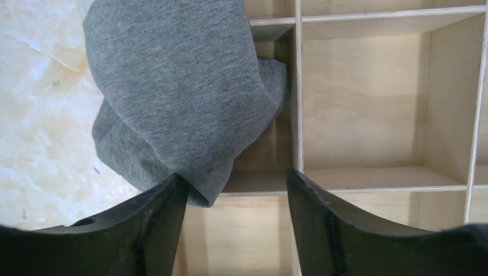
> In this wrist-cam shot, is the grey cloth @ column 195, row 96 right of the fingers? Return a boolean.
False
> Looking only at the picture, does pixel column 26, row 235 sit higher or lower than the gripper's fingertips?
Lower.
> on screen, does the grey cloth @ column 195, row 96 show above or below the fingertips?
Above.
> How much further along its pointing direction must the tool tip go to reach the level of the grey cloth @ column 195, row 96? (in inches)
~0.5 in.
